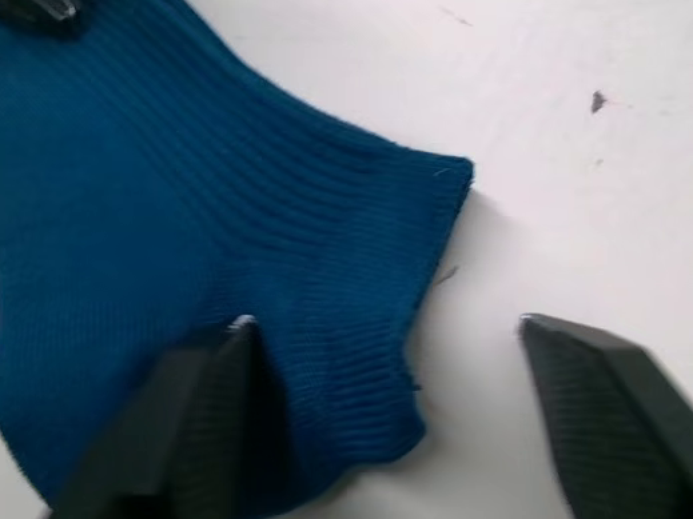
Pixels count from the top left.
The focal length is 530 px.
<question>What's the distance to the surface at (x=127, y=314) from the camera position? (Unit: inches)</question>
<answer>Roughly 4.0 inches from the viewpoint.</answer>
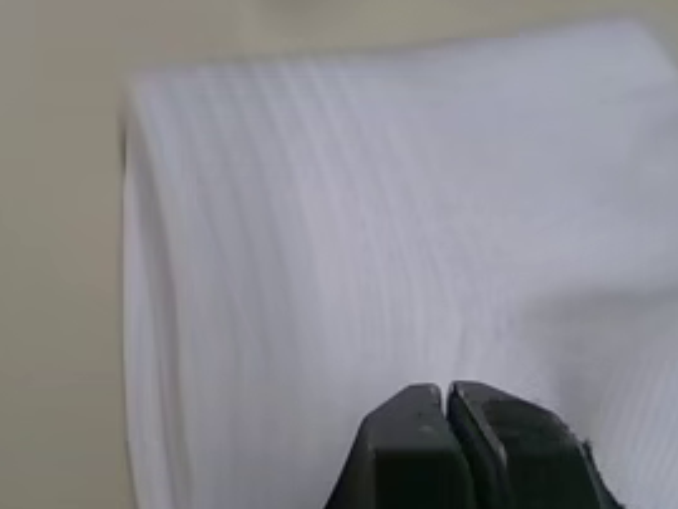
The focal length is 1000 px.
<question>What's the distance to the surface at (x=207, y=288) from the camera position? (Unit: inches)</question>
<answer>Roughly 4.9 inches from the viewpoint.</answer>
